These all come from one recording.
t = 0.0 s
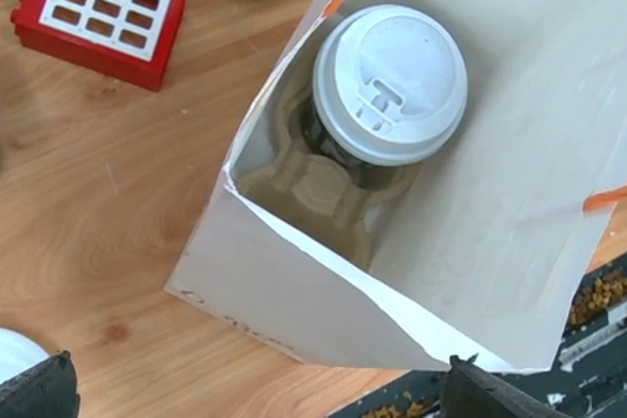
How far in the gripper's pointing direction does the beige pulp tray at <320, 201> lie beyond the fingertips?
Around 222 mm to go.
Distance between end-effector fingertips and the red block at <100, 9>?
That's about 344 mm.
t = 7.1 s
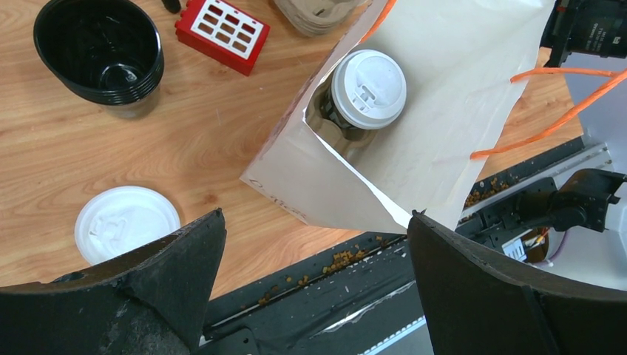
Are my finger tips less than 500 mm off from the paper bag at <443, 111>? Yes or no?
yes
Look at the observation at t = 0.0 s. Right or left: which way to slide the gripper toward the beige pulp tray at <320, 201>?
The beige pulp tray at <320, 201>? right.
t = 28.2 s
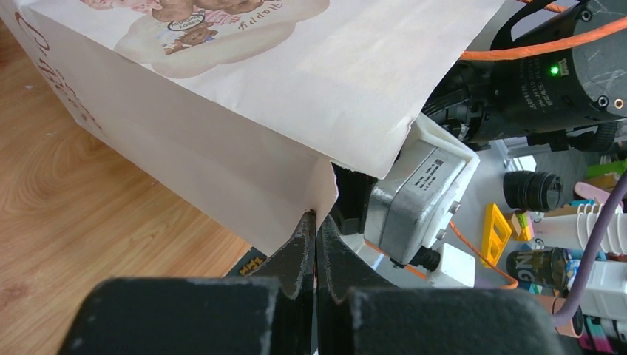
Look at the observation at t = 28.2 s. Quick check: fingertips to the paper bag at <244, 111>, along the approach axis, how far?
Close to 16 mm.
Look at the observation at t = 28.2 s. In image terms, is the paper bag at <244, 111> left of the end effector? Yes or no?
yes
